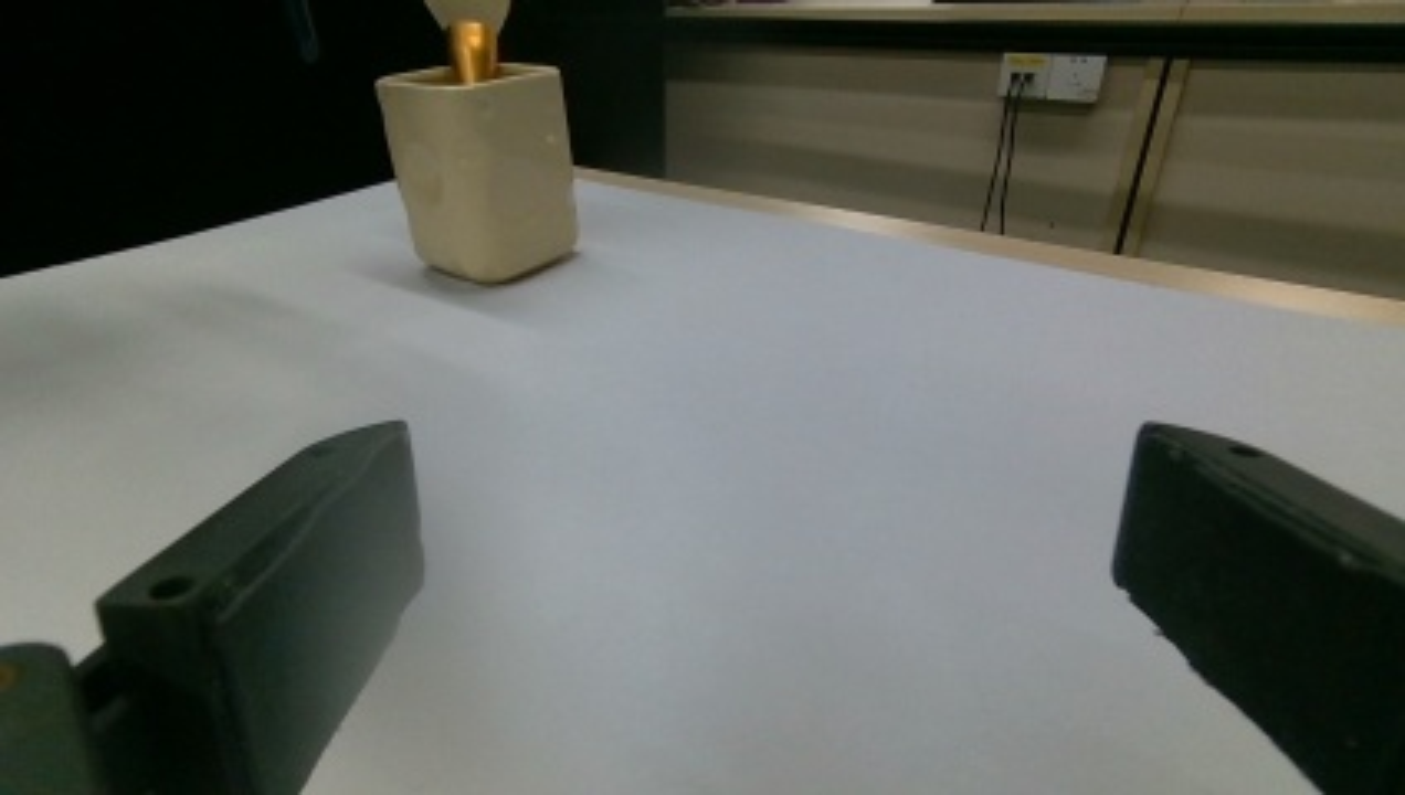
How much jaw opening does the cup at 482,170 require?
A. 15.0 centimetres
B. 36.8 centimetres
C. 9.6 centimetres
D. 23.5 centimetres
C
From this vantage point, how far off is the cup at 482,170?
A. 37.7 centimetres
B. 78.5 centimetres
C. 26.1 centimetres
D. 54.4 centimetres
A
